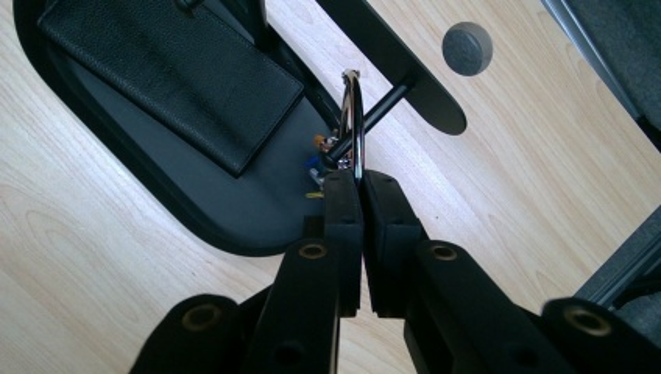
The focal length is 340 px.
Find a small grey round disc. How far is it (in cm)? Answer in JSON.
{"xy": [466, 47], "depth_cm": 31.3}
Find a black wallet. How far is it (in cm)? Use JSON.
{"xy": [172, 70], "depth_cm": 28.2}
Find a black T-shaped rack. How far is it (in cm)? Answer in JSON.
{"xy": [398, 64], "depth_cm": 11.7}
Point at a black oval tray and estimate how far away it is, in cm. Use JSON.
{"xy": [158, 194], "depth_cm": 28.5}
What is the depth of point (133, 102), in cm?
27.6
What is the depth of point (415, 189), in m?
0.313
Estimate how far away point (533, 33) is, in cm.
32.1
